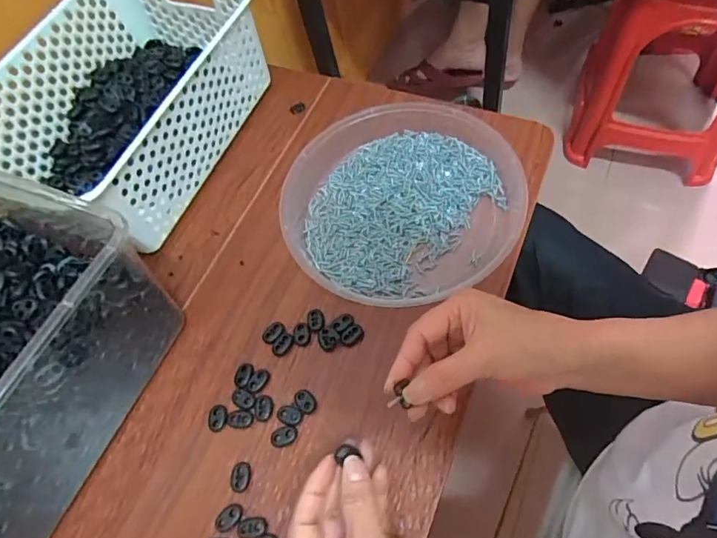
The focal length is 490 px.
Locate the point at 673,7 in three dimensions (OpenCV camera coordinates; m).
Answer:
(0.550, -0.456, 0.788)

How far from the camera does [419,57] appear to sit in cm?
133.3

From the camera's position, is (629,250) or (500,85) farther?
(500,85)

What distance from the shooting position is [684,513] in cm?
25.5

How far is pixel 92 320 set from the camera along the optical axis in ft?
1.27

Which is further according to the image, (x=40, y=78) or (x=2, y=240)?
(x=40, y=78)

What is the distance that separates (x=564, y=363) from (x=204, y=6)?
22.05 inches

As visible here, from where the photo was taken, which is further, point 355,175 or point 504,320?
point 355,175

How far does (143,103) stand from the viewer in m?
0.60

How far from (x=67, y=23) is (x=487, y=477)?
33.48 inches

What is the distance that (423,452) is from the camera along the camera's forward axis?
39.4 cm

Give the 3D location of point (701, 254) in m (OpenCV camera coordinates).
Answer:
(0.828, -0.035, 1.078)

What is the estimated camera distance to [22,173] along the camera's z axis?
1.896ft

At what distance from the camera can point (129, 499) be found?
0.43 metres

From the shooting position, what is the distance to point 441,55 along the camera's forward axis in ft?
3.91

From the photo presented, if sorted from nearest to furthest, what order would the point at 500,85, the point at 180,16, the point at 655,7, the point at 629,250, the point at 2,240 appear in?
the point at 2,240 < the point at 180,16 < the point at 655,7 < the point at 629,250 < the point at 500,85

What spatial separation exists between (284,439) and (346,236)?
19.8 cm

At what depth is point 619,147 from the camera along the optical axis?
1059mm

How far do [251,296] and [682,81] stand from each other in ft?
4.40

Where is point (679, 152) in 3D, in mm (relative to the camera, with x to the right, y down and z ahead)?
(717, -260, 1005)

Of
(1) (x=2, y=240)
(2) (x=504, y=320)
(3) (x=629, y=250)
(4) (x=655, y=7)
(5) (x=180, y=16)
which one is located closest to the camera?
(2) (x=504, y=320)

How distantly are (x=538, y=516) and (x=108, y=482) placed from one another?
2.097ft

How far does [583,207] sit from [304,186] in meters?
0.91
